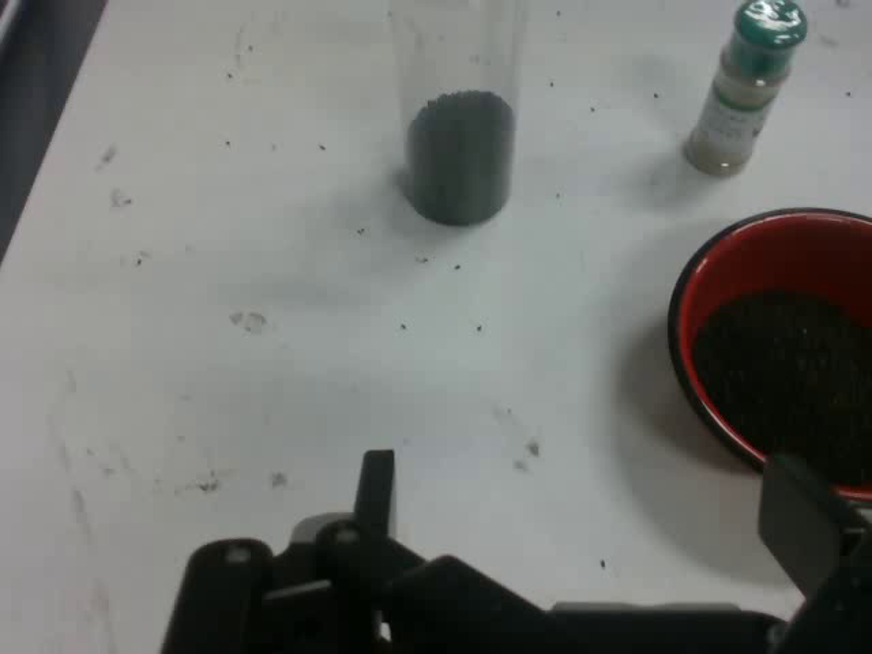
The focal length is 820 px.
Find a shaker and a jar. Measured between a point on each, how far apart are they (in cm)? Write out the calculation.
Shaker: at (744, 89), depth ≈ 45.2 cm
Jar: at (461, 138), depth ≈ 42.8 cm
Difference across the image ≈ 15.8 cm
Depth difference = 45.2 - 42.8 = 2.4 cm
Straight-line distance = √(difference across the image² + depth difference²) = √(15.8² + 2.4²) = 16.0 cm
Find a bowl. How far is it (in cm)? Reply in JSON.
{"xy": [710, 271], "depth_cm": 41.7}
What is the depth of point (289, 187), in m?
0.51
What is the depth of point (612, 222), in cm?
49.4
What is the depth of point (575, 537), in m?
0.41
